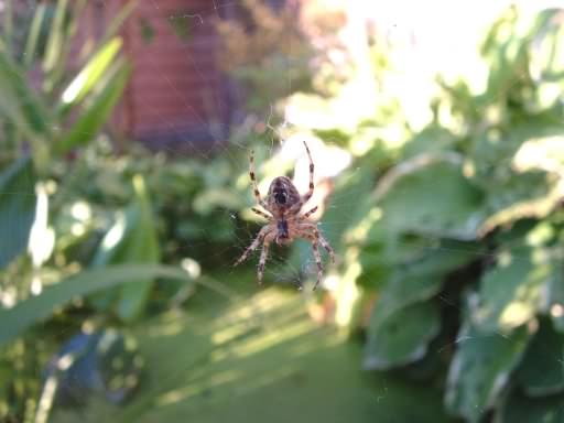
the green leaf at pixel [131, 250] z distance from camera = 92 cm
est. distance pixel [485, 108] to the green leaf at pixel [131, 250] = 43 cm
pixel [485, 108] depth estimate = 96 cm
distance between pixel [412, 283] and pixel [19, 280] = 40 cm
